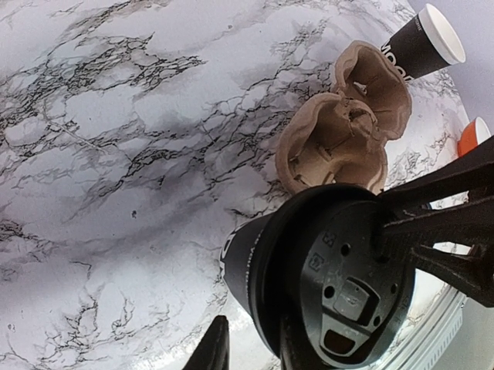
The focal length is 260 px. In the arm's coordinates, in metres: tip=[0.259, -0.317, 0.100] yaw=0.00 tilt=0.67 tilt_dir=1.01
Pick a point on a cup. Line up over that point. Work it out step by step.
Cup: at (426, 46)
Spot straight below the gripper: (254, 325)
Gap right in the picture: about 0.238 m
Gap up in the picture: about 0.238 m
Picture right, in the arm's axes = (cos(yaw), sin(yaw)) = (cos(0.00), sin(0.00)) = (1.000, 0.000)
Picture up, in the arm's axes = (-sin(yaw), cos(yaw)) = (0.000, 1.000)
Move = gap right * picture right + gap up * picture up = 0.238 * (1.000, 0.000) + 0.238 * (0.000, 1.000) = (0.238, 0.238) m
Target = tip + move = (0.259, -0.317) + (0.238, 0.238) = (0.497, -0.079) m
Distance to move = sqrt(0.238^2 + 0.238^2) = 0.337 m
Already lined up (within 0.02 m)? 0.337 >= 0.02, so no
